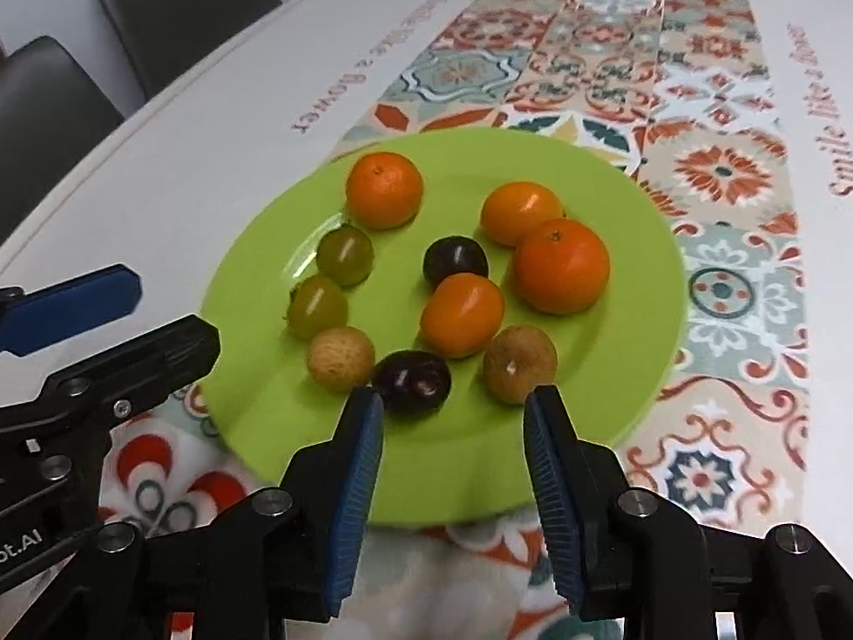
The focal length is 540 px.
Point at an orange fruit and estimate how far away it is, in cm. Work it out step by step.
Pixel: (564, 259)
Edges: (526, 302), (595, 233)
Size in the image = √((595 - 526)² + (302 - 233)²) = 98 px
Real size ≈ 3.9 cm
Distance from the camera = focal length × real size / size in the image = 540 × 3.9 / 98 = 21.5 cm
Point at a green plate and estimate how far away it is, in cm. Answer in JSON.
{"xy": [452, 464], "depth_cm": 17.5}
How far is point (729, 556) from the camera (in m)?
0.07
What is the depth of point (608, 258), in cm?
21.2
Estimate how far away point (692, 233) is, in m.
0.25
